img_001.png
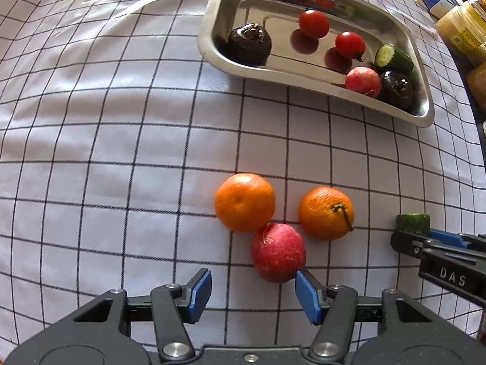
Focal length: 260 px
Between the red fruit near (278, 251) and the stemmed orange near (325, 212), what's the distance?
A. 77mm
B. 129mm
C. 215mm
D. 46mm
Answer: D
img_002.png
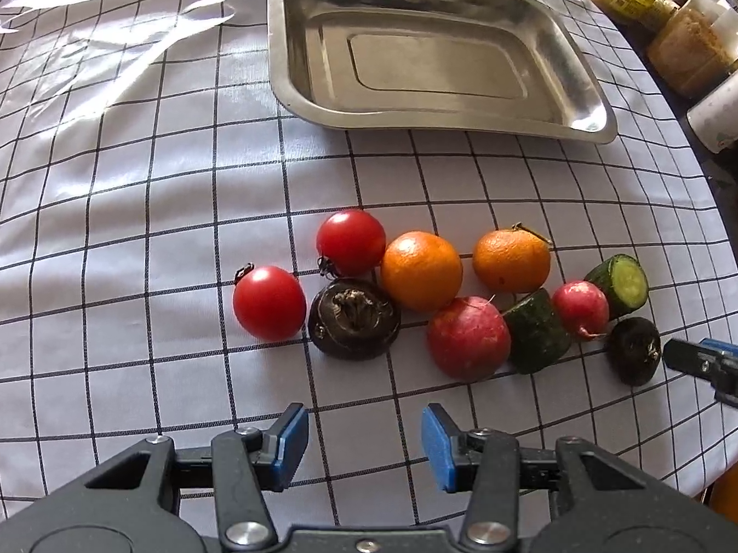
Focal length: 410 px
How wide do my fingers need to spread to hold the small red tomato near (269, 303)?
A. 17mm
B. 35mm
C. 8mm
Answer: B
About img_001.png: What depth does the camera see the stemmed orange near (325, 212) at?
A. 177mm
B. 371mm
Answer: A
